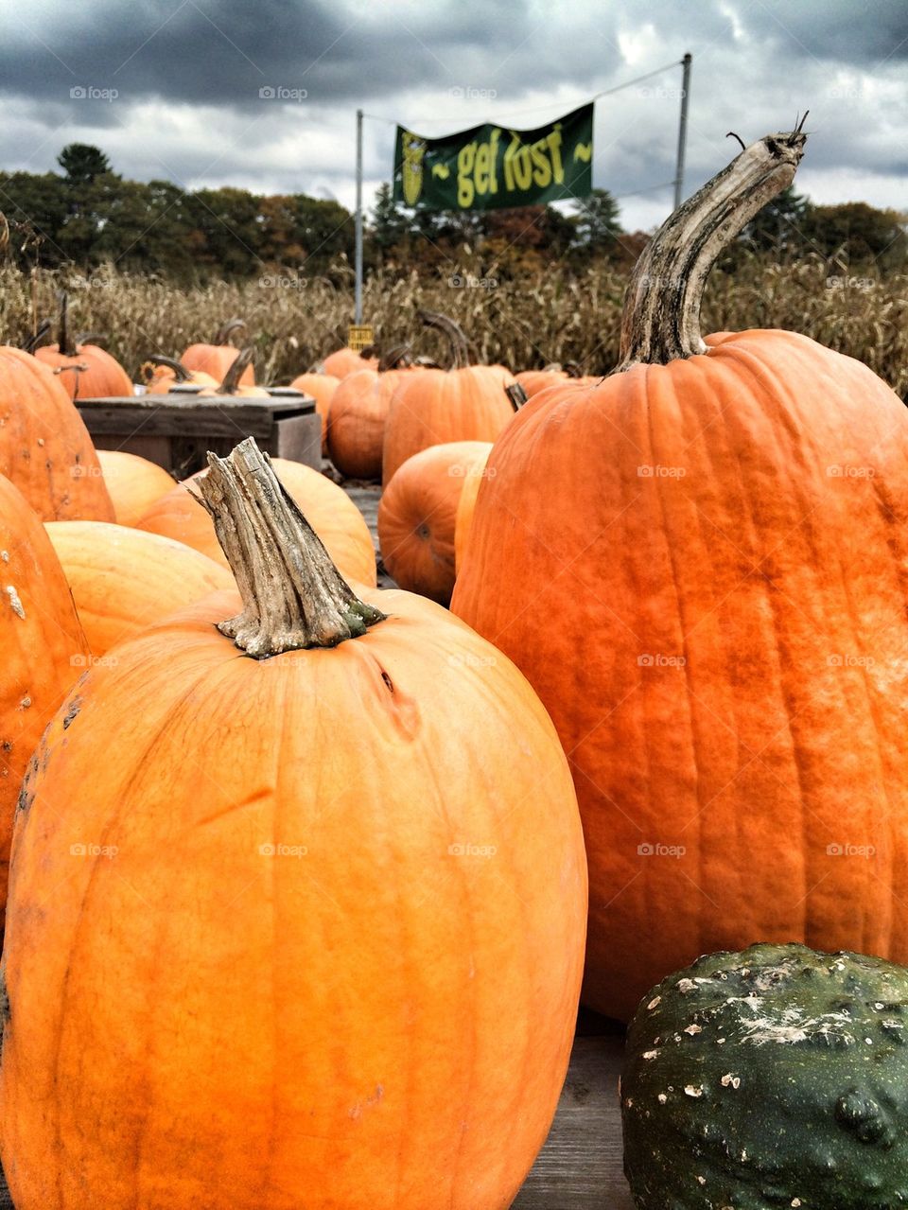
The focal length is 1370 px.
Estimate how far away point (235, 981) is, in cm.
93.8
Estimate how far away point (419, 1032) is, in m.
0.949
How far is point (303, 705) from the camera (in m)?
0.960
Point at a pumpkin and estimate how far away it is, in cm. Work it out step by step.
Position in the image: (304, 491)
Edges: (148, 511), (366, 525)
Apparent size = sqrt((366 - 148)^2 + (525 - 511)^2) = 218 px
Actual size ≈ 26.0 cm
Distance = focal length * actual size / apparent size = 1370 * 26.0 / 218 = 163.4 cm
